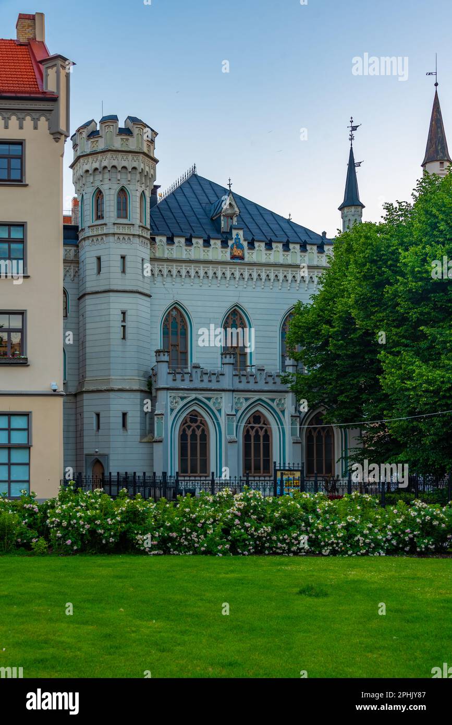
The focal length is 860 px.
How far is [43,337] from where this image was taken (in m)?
28.9

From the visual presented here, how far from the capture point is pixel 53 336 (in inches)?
1141

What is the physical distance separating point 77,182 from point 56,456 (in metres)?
26.8

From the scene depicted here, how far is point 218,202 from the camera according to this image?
5488cm

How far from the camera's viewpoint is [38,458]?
1110 inches

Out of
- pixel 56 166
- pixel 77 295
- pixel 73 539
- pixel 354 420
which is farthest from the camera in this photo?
pixel 77 295

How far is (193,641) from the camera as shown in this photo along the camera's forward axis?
10297mm

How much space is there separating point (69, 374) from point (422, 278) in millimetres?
24581

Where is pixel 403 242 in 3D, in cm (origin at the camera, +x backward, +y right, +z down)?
(-3509, 725, -490)

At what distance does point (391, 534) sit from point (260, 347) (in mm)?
33024

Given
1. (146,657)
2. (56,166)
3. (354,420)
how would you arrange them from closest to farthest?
(146,657) < (56,166) < (354,420)

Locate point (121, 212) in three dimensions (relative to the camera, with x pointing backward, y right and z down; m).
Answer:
(-49.44, -6.04, -8.64)

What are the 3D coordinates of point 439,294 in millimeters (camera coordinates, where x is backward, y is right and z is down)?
(-32125, 8007, -2549)

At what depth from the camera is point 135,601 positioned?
12.7 metres

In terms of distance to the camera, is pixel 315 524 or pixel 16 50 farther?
pixel 16 50

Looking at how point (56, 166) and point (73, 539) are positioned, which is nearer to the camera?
point (73, 539)

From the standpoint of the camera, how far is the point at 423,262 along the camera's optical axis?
107 feet

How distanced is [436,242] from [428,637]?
2465 centimetres

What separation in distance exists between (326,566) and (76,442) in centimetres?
3423

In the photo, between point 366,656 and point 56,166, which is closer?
point 366,656

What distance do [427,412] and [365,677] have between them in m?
23.9

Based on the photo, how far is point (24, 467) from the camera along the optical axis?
2809 centimetres

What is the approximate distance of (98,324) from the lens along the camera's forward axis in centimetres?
4850
